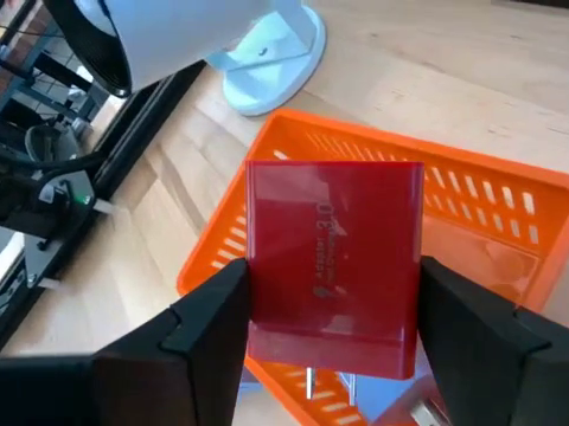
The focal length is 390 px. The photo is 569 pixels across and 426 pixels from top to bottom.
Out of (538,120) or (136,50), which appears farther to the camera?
(136,50)

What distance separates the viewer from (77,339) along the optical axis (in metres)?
0.364

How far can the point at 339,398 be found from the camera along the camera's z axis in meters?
0.148

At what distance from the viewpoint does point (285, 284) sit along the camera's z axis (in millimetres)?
99

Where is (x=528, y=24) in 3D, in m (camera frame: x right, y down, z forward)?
(0.130, -0.101, 0.199)

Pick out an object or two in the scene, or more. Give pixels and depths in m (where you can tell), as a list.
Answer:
- orange mesh bin (515, 201)
- flat red plastic block (333, 266): 0.096 m

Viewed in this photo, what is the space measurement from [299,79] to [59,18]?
0.548ft

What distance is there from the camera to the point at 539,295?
10.7 centimetres

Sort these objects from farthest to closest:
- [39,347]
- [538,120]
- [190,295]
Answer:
[39,347] → [538,120] → [190,295]

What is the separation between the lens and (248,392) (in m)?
0.223

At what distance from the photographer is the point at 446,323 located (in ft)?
0.269

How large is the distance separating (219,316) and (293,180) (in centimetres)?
3.9

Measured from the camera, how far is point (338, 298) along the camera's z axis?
96mm

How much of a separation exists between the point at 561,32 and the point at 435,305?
18.2 centimetres

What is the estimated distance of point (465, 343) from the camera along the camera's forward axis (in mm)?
75

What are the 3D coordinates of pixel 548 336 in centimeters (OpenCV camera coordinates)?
(4.3, 2.0, 6.1)

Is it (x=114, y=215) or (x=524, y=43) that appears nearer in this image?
(x=524, y=43)
